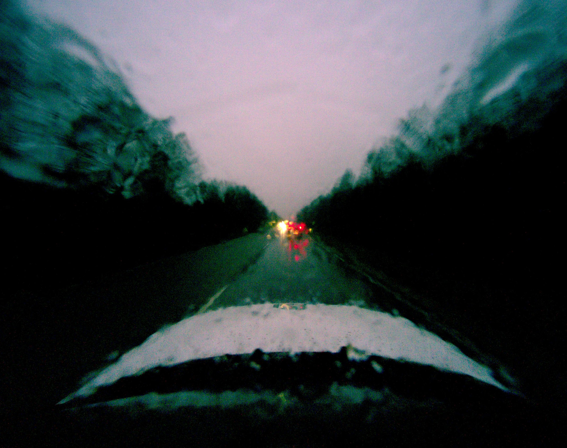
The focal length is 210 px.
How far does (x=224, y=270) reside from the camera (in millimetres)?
6999

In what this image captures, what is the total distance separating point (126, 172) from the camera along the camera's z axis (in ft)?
47.6

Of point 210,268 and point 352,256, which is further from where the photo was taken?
point 352,256

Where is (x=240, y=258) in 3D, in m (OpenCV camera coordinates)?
(-2.09, 1.57, 9.47)

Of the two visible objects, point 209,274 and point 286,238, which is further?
point 286,238

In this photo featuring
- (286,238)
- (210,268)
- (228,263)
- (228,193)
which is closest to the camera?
(210,268)

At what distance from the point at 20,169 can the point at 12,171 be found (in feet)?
3.45

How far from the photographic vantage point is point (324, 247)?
1313cm

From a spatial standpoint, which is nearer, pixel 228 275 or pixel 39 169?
pixel 228 275

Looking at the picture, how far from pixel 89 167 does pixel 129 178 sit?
3.67 meters

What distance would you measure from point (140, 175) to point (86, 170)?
3089 millimetres

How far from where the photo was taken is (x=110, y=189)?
12.8m

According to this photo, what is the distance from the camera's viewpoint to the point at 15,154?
7.83 metres

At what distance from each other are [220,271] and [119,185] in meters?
11.1

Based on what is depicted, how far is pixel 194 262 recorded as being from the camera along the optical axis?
337 inches

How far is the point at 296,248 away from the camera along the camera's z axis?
22.6 m

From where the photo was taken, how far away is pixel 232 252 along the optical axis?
11.3 m

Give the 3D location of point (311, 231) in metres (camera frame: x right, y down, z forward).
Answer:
(3.61, 1.22, 31.28)

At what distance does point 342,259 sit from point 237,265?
4.30 metres

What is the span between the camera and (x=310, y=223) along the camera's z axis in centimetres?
3133

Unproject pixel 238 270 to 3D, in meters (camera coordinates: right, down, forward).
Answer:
(-1.65, 1.60, 7.19)

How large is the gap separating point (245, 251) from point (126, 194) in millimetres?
9674

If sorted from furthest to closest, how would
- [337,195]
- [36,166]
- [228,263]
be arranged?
[337,195], [36,166], [228,263]
